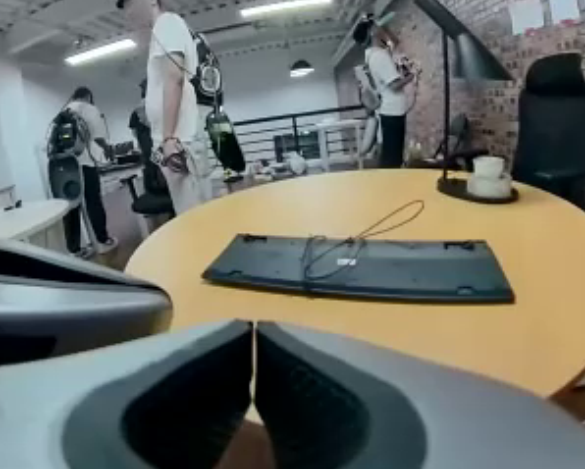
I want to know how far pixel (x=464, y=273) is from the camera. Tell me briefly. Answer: Estimated at 0.389 m.
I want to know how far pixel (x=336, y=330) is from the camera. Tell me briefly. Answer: Estimated at 0.352 m.
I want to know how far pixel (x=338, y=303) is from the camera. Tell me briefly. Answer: Estimated at 0.399 m.
